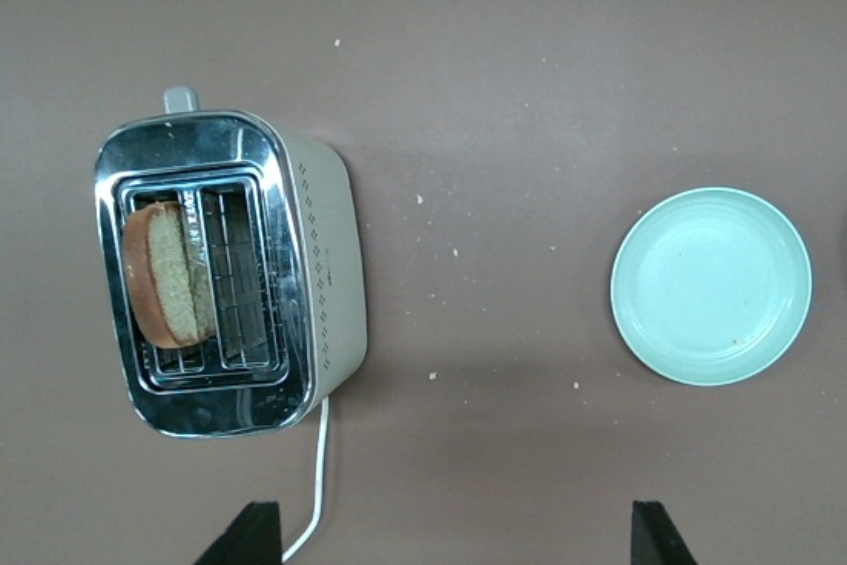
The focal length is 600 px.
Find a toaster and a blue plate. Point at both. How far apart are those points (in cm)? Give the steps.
Toaster: pixel (261, 191), depth ≈ 43.5 cm
Blue plate: pixel (711, 281), depth ≈ 60.3 cm
Gap in the image plane ≈ 39.6 cm
Depth gap = 60.3 − 43.5 = 16.8 cm
Straight-line distance = √(gap in the image plane² + depth gap²) = √(39.6² + 16.8²) = 43.0 cm
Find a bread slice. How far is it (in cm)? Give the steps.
Position in the image: (172, 301)
Opposite edges: (148, 206), (183, 346)
Apparent span = √((183 − 148)² + (346 − 206)²) = 144 px
True span ≈ 10.0 cm
Distance = focal length × true span ÷ apparent span = 600 × 10.0 ÷ 144 = 41.7 cm
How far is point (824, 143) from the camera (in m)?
0.59
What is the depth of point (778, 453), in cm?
62.6
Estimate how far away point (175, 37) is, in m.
0.60
